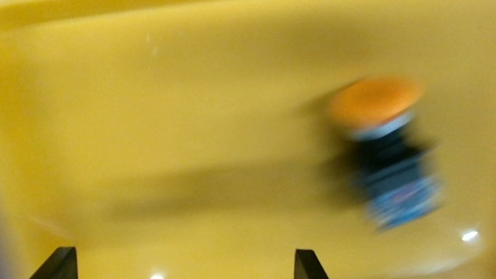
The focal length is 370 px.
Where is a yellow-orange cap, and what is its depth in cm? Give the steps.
Pixel: (371, 102)
Edge pixels: (334, 121), (414, 81)
Apparent span = √((414 - 334)² + (121 - 81)²) = 89 px
Physical span ≈ 4.9 cm
Depth = focal length × physical span / apparent span = 370 × 4.9 / 89 = 20.4 cm
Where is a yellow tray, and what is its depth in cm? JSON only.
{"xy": [134, 98], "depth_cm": 19.9}
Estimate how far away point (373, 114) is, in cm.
18.7
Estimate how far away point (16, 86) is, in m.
0.19
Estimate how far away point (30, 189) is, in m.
0.20
